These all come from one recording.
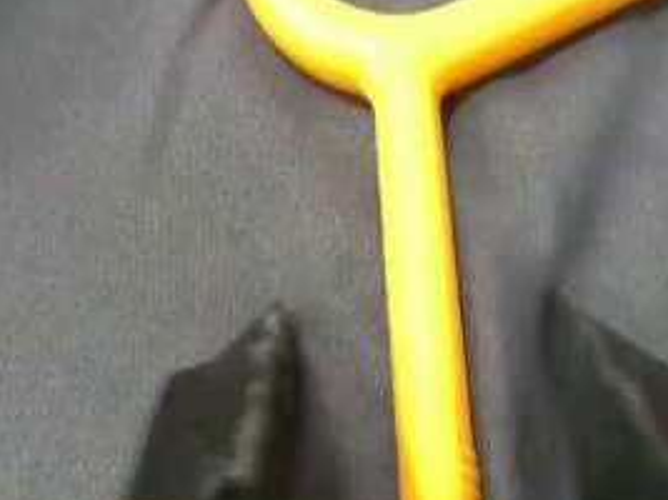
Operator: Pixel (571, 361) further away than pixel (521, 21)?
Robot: no
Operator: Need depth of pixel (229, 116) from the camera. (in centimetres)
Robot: 16.0
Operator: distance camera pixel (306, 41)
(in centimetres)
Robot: 15.7
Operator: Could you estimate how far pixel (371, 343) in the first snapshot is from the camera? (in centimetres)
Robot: 14.3
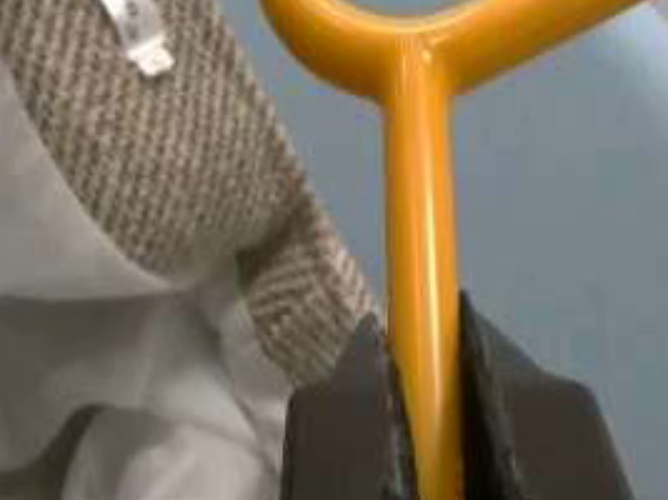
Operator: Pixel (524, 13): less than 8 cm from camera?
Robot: no
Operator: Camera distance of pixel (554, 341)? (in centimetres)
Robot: 57.4
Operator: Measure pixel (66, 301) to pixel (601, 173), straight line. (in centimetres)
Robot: 40.9
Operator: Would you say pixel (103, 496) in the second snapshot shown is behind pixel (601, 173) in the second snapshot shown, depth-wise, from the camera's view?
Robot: no
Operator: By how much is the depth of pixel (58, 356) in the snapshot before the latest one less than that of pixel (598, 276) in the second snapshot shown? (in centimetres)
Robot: 42.3
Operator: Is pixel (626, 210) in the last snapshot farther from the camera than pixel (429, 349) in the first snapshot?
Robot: yes
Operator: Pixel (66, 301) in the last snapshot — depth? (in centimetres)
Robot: 28.0
